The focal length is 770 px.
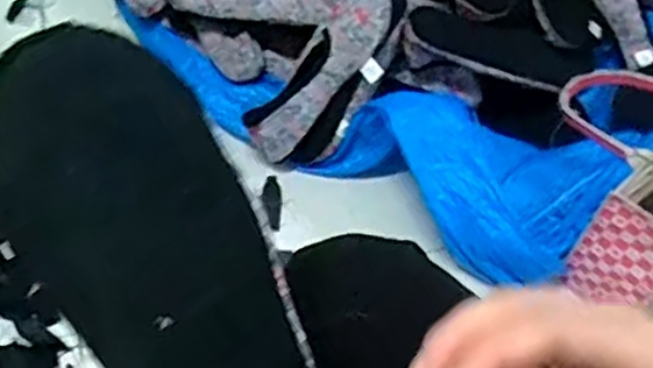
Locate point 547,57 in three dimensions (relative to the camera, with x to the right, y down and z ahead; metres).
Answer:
(0.305, -0.174, 1.062)

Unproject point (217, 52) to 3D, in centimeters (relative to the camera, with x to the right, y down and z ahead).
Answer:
(-15.3, -18.3, 107.1)

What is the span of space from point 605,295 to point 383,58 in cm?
40.1

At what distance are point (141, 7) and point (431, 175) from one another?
1.586ft

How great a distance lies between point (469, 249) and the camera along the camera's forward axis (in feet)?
3.03

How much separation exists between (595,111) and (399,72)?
1.002 ft

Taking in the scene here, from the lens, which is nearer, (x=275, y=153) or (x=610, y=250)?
(x=610, y=250)

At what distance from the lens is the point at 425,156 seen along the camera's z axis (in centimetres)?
92.0

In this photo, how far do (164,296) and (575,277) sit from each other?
2.478ft

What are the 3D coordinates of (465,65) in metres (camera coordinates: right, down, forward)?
(0.184, -0.157, 1.023)

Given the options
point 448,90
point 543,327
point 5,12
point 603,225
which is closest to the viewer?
point 543,327

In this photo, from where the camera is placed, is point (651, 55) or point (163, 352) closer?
point (163, 352)

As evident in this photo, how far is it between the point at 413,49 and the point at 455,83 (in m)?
0.09

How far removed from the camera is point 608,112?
1123 millimetres

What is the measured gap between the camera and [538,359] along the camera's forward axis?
0.27 metres

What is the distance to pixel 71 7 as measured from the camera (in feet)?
3.92

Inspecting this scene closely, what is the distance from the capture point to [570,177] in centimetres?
103.3

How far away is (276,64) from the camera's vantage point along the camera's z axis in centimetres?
107.9

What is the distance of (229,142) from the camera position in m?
1.04

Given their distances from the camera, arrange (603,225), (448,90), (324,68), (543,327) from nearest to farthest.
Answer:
1. (543,327)
2. (603,225)
3. (324,68)
4. (448,90)

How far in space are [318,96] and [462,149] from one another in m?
0.19

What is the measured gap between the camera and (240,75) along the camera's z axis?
1.05 metres
